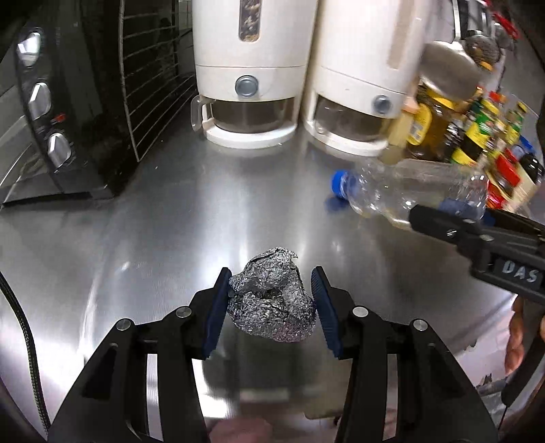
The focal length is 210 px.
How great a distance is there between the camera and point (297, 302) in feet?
0.299

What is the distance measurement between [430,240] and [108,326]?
13.83 inches

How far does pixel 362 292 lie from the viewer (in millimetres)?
163

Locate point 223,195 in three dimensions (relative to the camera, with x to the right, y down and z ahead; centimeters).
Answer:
(-5.3, -2.6, 22.2)

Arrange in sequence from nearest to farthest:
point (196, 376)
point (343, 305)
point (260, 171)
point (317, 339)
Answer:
point (343, 305)
point (196, 376)
point (317, 339)
point (260, 171)

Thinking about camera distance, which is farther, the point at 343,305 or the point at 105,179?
the point at 105,179

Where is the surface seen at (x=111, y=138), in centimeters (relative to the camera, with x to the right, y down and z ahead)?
(-18.6, -9.4, 17.6)

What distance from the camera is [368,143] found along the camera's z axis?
299 millimetres

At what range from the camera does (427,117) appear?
0.262 m

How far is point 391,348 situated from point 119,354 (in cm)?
9.9

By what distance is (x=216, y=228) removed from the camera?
0.637 feet

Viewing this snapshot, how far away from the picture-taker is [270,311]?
3.37 inches

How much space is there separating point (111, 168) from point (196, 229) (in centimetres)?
13.8

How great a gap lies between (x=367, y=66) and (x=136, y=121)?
305 mm

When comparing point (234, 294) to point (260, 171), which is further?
point (260, 171)

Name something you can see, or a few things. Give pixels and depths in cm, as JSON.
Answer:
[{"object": "crumpled foil ball", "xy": [273, 303], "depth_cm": 8.9}, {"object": "steel counter", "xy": [153, 222], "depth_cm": 19.2}]

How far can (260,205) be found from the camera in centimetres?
21.6

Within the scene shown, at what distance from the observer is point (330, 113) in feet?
0.913
